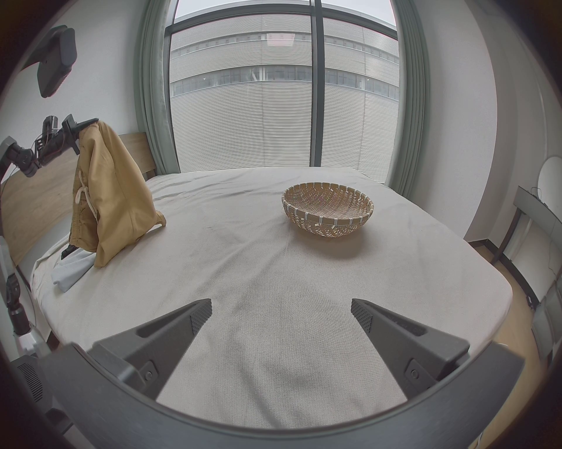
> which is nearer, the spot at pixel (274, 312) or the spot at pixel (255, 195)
spot at pixel (274, 312)
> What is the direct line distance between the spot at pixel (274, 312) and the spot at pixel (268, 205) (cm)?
41.5
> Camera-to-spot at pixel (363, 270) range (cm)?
29.2
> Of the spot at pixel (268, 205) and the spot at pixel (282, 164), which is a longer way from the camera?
spot at pixel (282, 164)
